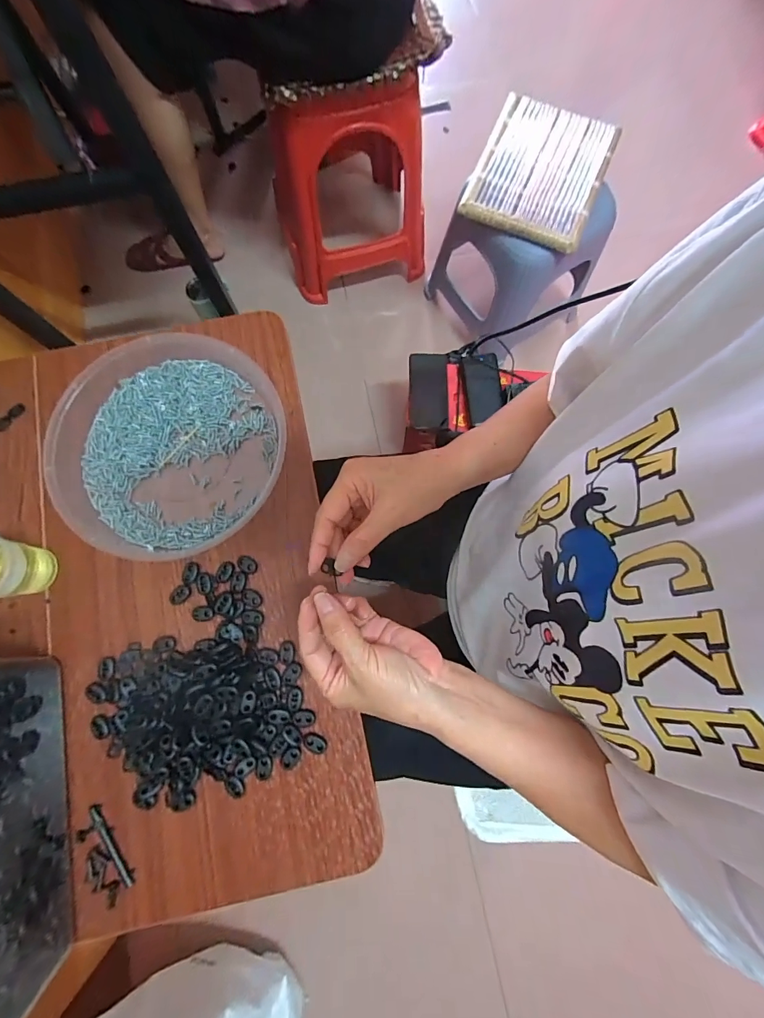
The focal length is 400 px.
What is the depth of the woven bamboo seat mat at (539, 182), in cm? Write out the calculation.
Edge pixels: (561, 109), (515, 236)
Real size ~ 25.9 cm
Apparent size = sqrt((561 - 515)**2 + (236 - 109)**2) = 135 px
Depth = focal length * real size / apparent size = 400 * 25.9 / 135 = 76.7 cm
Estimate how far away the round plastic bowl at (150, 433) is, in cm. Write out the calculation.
Edge pixels: (43, 447), (286, 447)
Real size ~ 25.2 cm
Apparent size = 286 - 43 = 243 px
Depth = focal length * real size / apparent size = 400 * 25.2 / 243 = 41.5 cm
